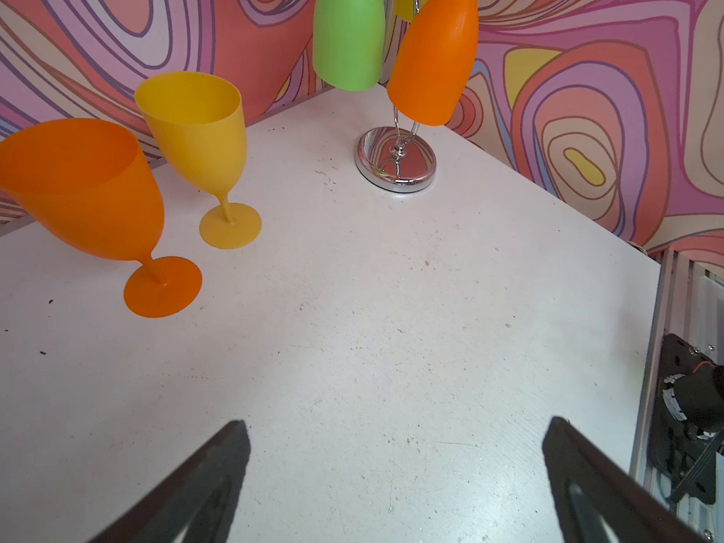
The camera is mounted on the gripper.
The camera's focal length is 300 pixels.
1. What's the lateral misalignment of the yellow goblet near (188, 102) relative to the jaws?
20 cm to the left
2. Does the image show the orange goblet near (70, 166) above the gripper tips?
yes
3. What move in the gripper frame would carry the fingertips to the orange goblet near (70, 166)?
25 cm to the left, 5 cm up, 19 cm forward
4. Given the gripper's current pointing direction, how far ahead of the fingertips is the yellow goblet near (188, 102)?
28 cm
